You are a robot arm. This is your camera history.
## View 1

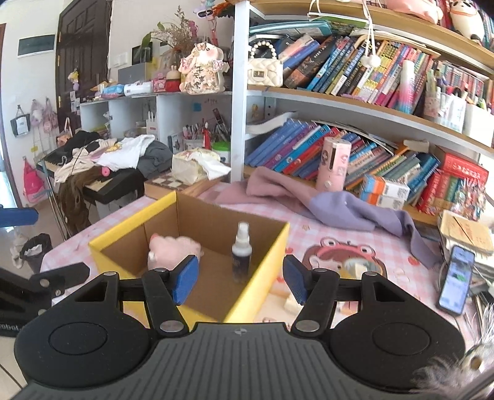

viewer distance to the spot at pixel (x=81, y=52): 128 cm.
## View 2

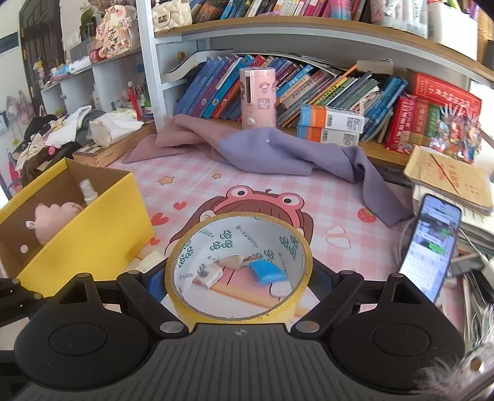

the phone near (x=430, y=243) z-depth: 23 cm.
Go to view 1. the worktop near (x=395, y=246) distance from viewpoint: 49 cm.
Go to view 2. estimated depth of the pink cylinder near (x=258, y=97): 46 cm.
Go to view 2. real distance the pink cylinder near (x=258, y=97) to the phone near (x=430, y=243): 43 cm.
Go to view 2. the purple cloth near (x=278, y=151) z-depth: 45 cm.
